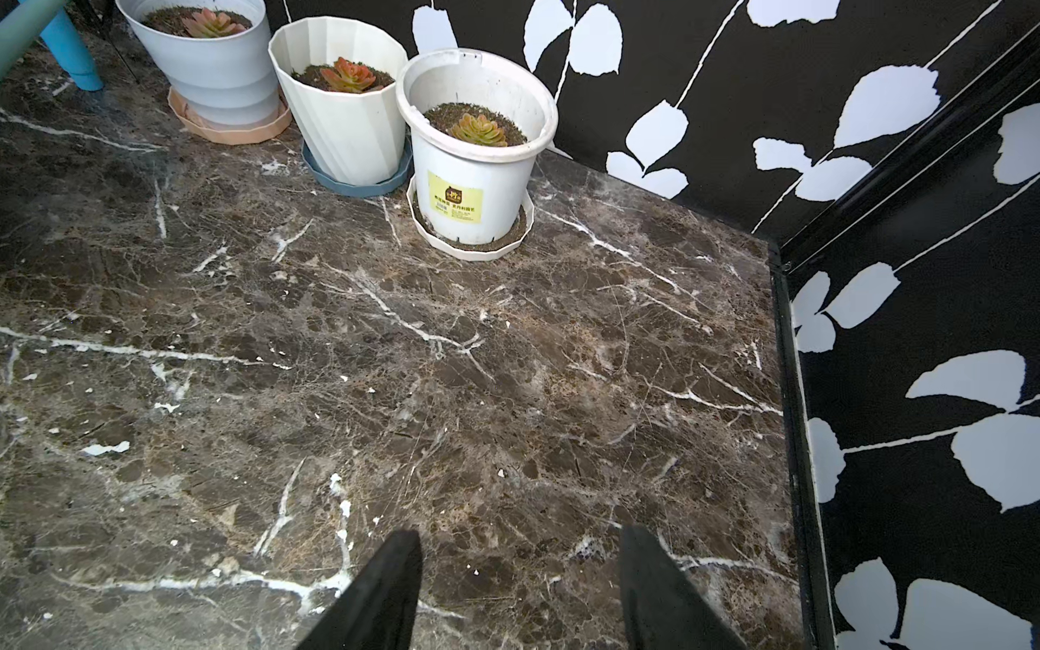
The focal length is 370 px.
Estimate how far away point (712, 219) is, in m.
0.611
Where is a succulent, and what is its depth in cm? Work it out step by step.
Position in the image: (474, 129)
Opposite edges: (455, 124), (504, 134)
Size in the image = sqrt((504 - 455)**2 + (134 - 124)**2) = 50 px
Physical size ~ 5.4 cm
Distance from the camera = focal length * physical size / size in the image = 370 * 5.4 / 50 = 40.0 cm
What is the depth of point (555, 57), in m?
0.525
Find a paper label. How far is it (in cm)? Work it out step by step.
Position in the image: (456, 201)
Opposite edges: (430, 191), (481, 209)
Size in the image = sqrt((481 - 430)**2 + (209 - 191)**2) = 54 px
Physical size ~ 6.0 cm
Distance from the camera = focal length * physical size / size in the image = 370 * 6.0 / 54 = 41.1 cm
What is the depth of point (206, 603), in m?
0.267
